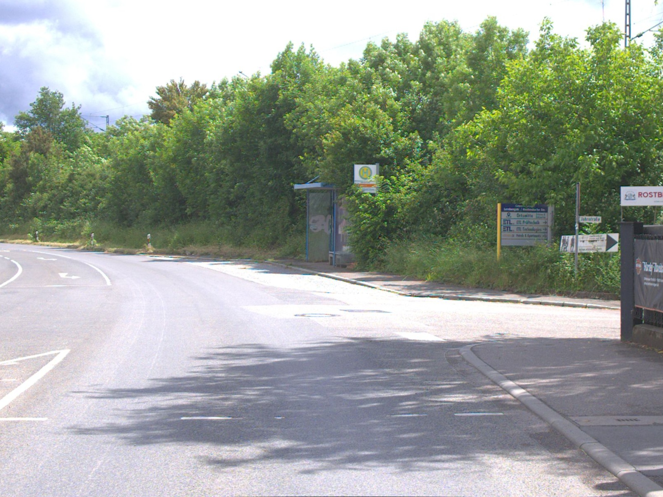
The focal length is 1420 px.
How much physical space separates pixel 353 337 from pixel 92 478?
1040 centimetres

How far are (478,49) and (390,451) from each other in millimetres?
33598

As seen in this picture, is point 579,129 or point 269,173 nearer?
point 579,129

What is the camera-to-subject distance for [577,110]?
116 feet

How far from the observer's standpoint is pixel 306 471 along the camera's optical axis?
8716 millimetres

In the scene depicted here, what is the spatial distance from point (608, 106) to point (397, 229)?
35.1ft

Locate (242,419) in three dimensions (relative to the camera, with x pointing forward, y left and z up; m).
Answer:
(10.92, 0.68, -1.31)

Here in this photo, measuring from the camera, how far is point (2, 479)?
8.41 meters

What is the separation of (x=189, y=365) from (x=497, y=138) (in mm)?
23400

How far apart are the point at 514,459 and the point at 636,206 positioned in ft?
82.4

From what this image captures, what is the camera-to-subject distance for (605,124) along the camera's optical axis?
37.4 metres

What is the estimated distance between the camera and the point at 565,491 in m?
7.99

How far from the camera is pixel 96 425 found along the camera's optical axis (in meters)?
10.7

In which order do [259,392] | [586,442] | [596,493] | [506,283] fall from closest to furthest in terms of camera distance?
[596,493] → [586,442] → [259,392] → [506,283]

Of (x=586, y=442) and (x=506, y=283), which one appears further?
(x=506, y=283)

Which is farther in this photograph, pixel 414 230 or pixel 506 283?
pixel 414 230

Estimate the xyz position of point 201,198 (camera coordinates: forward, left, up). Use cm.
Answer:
(7735, 707, 272)

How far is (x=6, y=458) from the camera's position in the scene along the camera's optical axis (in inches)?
359

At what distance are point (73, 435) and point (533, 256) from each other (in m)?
26.1

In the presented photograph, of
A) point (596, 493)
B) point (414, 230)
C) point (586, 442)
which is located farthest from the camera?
point (414, 230)

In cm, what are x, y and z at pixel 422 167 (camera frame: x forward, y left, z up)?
(4378, -281, 248)

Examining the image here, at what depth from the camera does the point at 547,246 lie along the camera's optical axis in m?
35.0

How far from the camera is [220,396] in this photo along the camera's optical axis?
12303 millimetres
